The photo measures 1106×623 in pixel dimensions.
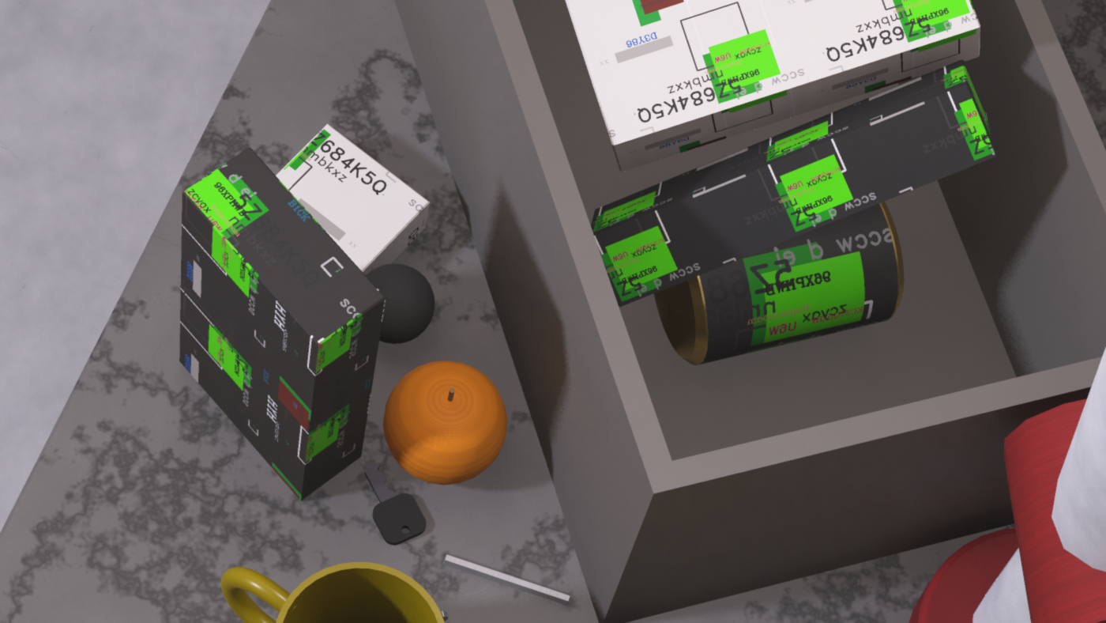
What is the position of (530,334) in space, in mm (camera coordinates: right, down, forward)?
(-11, 11, 1431)

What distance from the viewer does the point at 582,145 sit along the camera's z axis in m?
1.537

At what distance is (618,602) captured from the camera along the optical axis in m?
1.395

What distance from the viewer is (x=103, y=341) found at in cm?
145.9

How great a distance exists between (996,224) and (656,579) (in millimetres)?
266

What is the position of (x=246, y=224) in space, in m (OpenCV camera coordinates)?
(-0.135, -0.038, 1.297)

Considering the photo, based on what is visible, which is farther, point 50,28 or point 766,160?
point 50,28

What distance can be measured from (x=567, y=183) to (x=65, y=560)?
12.00 inches

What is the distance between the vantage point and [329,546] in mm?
1426

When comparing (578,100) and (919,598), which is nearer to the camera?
(919,598)

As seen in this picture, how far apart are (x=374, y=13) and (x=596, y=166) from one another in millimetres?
145

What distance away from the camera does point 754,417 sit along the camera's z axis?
148.0 centimetres

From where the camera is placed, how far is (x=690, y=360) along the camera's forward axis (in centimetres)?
146.0

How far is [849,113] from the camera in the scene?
4.564 ft

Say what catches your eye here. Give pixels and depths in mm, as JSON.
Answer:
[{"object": "key", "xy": [394, 510], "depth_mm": 1434}]

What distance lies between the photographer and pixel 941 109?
135.4 cm

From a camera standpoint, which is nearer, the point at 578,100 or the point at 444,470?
the point at 444,470

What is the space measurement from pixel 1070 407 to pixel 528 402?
0.992 feet
